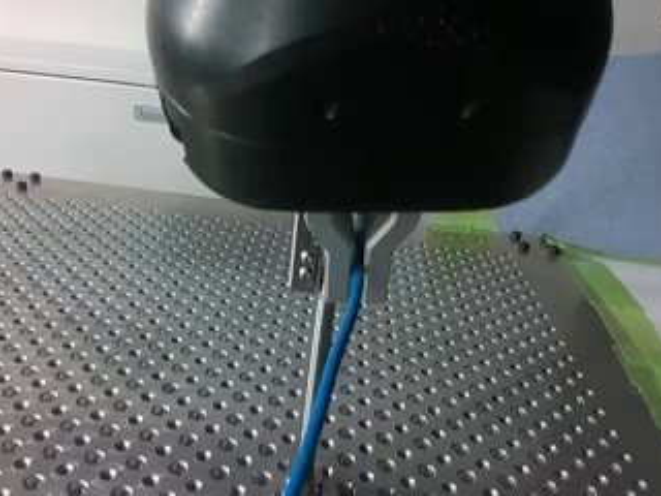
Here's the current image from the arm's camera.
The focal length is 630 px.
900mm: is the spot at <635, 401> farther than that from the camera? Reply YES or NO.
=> NO
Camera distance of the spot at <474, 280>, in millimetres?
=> 540mm
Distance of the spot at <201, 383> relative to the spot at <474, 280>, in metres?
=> 0.274m
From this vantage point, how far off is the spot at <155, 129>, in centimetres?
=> 109.2cm
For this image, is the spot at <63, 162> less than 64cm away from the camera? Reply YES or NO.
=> NO
